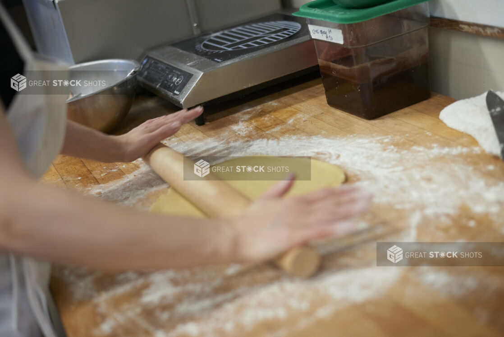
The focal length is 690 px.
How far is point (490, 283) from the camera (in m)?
0.88
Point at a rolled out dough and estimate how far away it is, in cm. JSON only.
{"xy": [254, 186], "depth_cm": 113.6}
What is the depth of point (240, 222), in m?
0.91
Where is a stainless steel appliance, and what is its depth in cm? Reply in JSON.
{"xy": [229, 60], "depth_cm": 143.5}
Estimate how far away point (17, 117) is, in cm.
93.8
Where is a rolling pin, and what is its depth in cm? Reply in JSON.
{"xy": [223, 204], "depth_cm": 103.1}
